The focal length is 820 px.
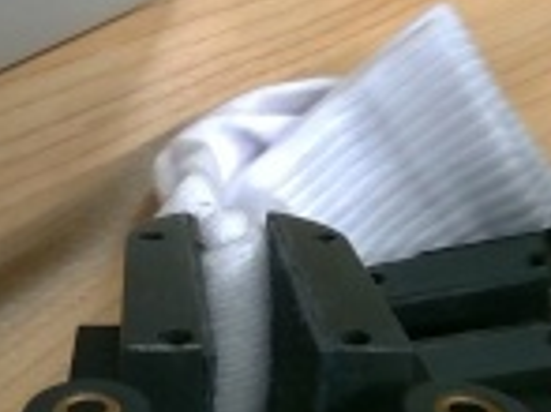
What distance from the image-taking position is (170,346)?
3.12 inches

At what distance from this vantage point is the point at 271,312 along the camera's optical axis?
0.355 feet

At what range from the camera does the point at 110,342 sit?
93 millimetres

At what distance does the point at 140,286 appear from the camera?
3.62 inches

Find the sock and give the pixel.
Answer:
(406, 151)

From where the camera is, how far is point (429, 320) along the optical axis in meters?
0.19

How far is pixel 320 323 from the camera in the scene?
0.08 metres

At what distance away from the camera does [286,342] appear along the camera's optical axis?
9.4 cm

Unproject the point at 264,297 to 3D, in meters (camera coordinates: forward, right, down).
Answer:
(0.116, -0.002, 0.013)

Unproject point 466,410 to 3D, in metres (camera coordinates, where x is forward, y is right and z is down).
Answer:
(0.075, 0.017, 0.018)

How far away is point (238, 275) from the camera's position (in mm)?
118
